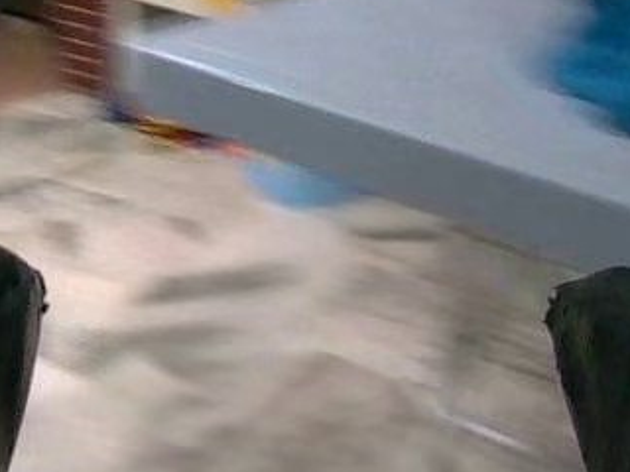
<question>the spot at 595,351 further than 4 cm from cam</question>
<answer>Yep</answer>
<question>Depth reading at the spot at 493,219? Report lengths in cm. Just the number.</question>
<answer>46.2</answer>
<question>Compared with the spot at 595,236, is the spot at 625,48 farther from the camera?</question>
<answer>Yep</answer>
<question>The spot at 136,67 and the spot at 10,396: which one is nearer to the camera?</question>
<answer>spot at 10,396</answer>
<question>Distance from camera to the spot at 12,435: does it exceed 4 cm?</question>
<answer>Yep</answer>
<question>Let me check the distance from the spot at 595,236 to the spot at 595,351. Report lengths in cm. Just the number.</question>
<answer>36.3</answer>
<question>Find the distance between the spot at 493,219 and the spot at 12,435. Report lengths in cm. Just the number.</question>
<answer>39.5</answer>
